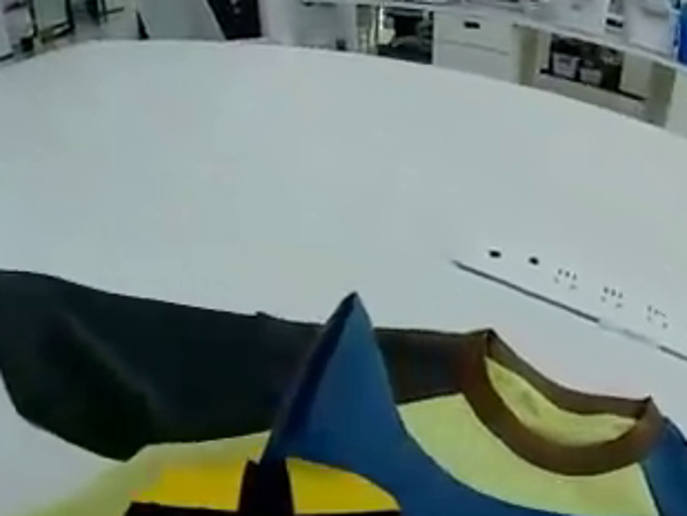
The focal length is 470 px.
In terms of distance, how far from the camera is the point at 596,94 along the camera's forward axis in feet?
11.63

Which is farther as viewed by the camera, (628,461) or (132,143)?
(132,143)

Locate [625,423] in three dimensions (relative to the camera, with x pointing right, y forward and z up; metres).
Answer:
(0.172, 0.231, -0.097)

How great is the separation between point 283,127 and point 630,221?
0.43 m

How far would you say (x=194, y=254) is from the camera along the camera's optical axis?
1.189ft

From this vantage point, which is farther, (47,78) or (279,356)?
(47,78)

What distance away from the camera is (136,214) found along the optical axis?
0.41 meters

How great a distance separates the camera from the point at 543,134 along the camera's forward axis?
0.61 meters

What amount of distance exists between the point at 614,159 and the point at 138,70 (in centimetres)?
93.4

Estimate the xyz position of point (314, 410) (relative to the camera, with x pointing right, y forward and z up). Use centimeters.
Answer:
(-0.7, 13.1, -4.4)

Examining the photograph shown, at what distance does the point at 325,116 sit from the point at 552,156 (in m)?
0.31

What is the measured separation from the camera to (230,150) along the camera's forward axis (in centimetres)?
52.9

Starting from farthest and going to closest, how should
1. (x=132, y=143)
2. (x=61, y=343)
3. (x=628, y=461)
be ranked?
(x=132, y=143)
(x=61, y=343)
(x=628, y=461)

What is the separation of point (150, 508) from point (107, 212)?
0.40 metres

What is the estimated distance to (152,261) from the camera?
35.4cm

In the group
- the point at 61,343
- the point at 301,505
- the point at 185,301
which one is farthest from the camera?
the point at 185,301

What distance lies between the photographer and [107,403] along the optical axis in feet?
0.77

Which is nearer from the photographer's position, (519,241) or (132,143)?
(519,241)

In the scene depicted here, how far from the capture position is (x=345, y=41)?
285.2cm

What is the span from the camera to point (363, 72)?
0.83 m

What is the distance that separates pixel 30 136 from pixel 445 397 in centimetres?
69.3

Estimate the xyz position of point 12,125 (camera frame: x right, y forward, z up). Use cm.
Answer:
(-57.4, 65.0, 23.6)

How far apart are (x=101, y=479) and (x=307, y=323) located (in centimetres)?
16.2
